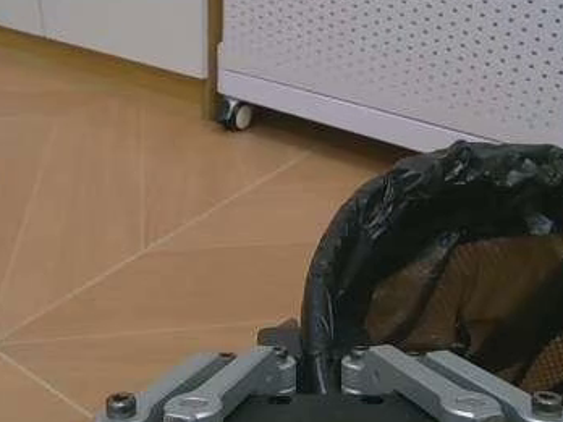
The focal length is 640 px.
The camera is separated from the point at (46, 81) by 119.6 cm.
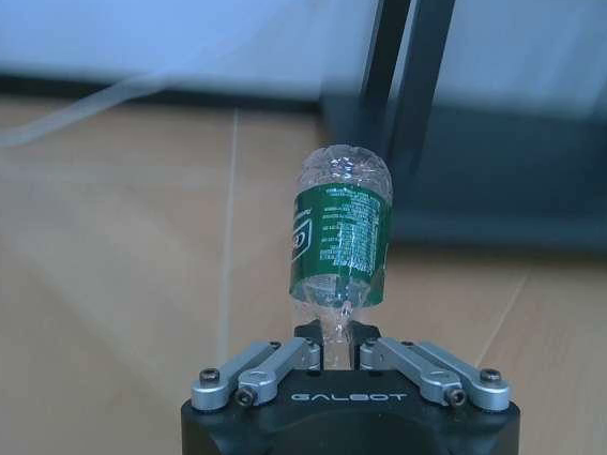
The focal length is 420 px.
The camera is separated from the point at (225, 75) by 78.5 cm.
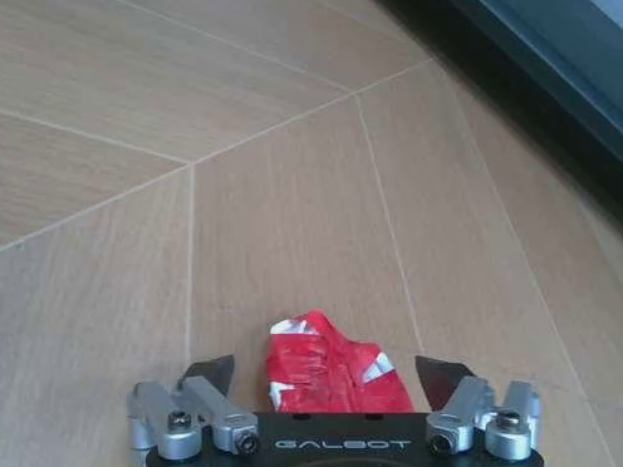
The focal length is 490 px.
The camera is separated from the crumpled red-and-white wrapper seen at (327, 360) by 22.6 cm.
